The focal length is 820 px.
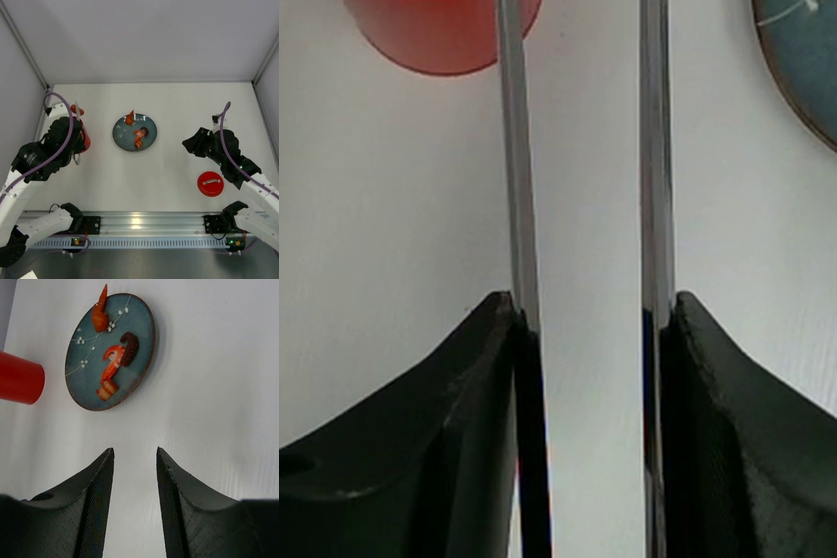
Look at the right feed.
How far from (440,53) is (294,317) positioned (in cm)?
15.9

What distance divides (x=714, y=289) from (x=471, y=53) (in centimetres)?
17.9

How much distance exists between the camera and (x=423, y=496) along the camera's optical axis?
66 millimetres

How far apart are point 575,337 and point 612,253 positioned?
0.050 metres

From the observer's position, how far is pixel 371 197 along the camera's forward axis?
0.433 m

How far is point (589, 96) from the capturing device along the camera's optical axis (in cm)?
43.5

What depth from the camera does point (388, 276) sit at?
0.434m

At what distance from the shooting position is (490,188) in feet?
1.426

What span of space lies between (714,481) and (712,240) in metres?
0.372

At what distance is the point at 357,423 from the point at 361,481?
21 millimetres

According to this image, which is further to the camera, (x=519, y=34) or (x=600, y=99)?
(x=600, y=99)

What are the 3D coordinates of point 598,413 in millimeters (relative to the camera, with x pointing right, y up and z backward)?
(22, -70, -438)

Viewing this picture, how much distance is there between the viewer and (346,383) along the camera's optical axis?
1.424 feet

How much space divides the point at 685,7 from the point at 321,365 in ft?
0.900

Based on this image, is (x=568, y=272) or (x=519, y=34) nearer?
(x=519, y=34)

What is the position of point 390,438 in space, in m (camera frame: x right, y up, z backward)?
(-0.017, -0.016, -0.086)

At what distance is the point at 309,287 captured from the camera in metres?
0.433

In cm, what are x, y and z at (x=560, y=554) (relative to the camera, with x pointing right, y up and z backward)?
(0.2, -14.3, -43.8)

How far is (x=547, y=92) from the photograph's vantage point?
0.435 metres

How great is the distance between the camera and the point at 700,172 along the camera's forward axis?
437mm

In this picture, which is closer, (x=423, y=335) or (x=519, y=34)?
(x=519, y=34)
